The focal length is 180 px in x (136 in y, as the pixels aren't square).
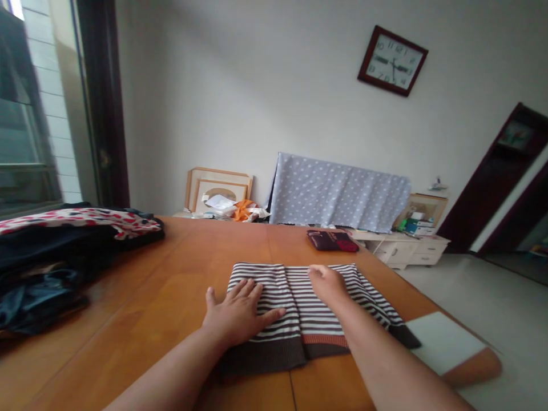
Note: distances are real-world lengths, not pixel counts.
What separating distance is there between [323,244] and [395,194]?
1.404 m

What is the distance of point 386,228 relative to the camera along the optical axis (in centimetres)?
172.6

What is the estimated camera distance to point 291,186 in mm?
1430

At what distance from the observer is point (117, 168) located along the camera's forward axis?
137.2cm

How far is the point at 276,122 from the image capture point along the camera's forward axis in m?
1.372

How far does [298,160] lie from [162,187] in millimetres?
1160

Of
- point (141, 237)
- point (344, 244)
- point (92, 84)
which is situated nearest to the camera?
point (141, 237)

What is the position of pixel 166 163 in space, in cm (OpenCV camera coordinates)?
(-82.8, -43.5, 162.5)

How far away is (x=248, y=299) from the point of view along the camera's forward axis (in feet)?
1.199

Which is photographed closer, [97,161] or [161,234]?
[161,234]

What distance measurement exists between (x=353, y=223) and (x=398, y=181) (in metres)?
0.666

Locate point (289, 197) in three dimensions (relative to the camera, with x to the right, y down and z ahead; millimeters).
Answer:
(135, -88, 1492)

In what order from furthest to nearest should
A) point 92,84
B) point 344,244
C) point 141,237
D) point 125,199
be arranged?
point 125,199 → point 92,84 → point 344,244 → point 141,237

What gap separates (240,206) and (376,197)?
127.7cm

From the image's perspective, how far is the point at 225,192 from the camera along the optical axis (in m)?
1.635

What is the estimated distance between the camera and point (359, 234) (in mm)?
1617

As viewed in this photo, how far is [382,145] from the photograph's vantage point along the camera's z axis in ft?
5.060

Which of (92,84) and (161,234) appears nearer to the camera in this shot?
(161,234)

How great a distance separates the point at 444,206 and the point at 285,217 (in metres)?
2.189

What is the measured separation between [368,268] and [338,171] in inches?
43.98

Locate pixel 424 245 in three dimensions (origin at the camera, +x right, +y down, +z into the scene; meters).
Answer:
(1.643, 0.577, 1.726)

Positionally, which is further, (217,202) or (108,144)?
(217,202)

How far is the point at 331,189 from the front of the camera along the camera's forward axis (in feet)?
5.006
